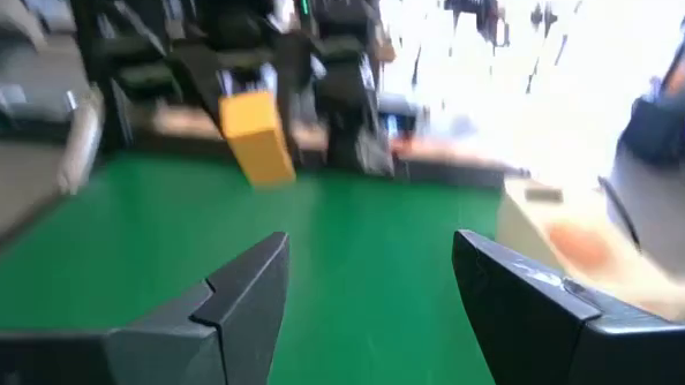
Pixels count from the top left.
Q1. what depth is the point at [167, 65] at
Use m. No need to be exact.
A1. roughly 0.25 m

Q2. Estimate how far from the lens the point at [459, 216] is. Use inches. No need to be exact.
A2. roughly 22 in

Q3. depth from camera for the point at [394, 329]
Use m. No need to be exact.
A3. roughly 0.37 m

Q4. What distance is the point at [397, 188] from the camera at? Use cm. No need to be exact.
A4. roughly 61 cm

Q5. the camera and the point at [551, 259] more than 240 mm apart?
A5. yes

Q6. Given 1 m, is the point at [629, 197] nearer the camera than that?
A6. no

